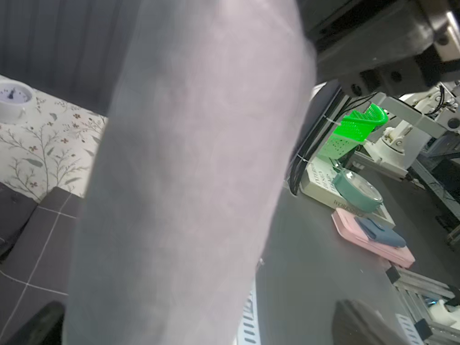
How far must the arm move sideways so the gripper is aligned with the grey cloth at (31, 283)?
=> About 20 cm left, I think.
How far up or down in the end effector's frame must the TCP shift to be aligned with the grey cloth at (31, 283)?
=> You'd move 22 cm down.
